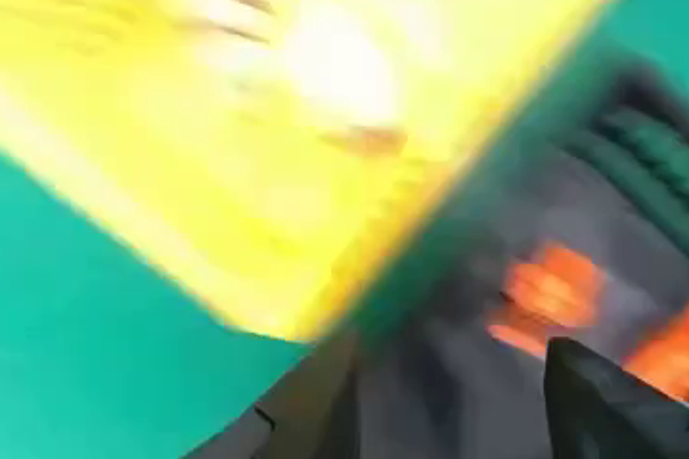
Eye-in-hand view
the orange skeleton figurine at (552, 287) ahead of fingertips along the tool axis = 79 mm
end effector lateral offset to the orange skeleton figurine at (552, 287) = Right 37 mm
